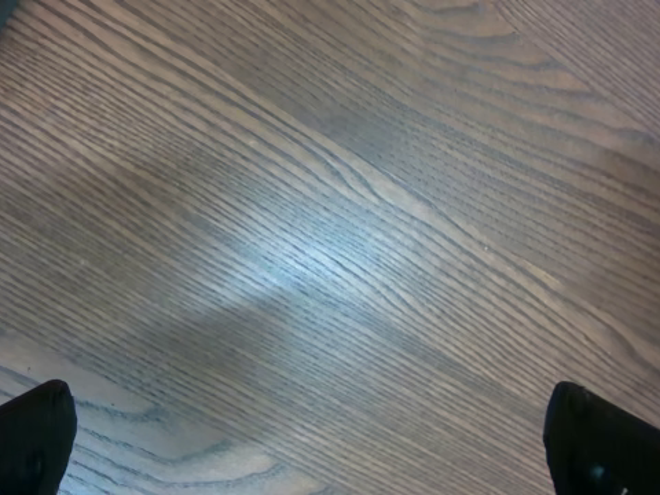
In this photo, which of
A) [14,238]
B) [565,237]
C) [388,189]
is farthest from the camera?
[565,237]

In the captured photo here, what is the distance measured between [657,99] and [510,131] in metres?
0.117

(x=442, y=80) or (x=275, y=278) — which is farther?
(x=442, y=80)

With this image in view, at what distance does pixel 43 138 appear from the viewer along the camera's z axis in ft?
0.658

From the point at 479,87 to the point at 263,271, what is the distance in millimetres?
166

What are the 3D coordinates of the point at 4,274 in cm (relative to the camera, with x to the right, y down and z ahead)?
(-14.9, 1.2, 19.4)

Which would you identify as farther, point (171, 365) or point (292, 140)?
point (292, 140)

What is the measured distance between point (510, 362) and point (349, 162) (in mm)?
149

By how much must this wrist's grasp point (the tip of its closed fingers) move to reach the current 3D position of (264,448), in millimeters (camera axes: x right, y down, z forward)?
(-27, 68, 129)

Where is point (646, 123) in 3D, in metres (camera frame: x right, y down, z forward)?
(0.207, -0.081, 0.302)

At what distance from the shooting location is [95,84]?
0.208 metres

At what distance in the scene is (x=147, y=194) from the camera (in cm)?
21.3

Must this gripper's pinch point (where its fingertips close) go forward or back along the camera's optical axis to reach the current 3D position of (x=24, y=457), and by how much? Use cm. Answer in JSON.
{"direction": "back", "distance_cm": 1.8}

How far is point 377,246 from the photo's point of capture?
0.804 feet

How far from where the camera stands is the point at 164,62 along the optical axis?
21.7 cm

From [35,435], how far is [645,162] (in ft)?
1.157

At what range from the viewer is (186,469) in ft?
0.701

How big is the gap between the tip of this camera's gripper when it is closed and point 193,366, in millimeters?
138

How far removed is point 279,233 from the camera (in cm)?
23.0

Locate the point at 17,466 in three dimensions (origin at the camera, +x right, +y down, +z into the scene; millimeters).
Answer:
(-56, 39, 75)

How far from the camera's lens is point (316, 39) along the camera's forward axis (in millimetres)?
240

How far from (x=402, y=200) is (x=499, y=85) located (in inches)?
3.75

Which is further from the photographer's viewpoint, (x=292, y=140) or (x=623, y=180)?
(x=623, y=180)

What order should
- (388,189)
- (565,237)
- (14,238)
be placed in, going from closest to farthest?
(14,238)
(388,189)
(565,237)

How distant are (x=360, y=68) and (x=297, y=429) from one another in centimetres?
19.6

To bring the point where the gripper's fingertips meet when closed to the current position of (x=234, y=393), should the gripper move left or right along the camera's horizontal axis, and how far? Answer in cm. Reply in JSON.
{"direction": "left", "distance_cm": 4.2}

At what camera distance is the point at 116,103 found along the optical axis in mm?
210
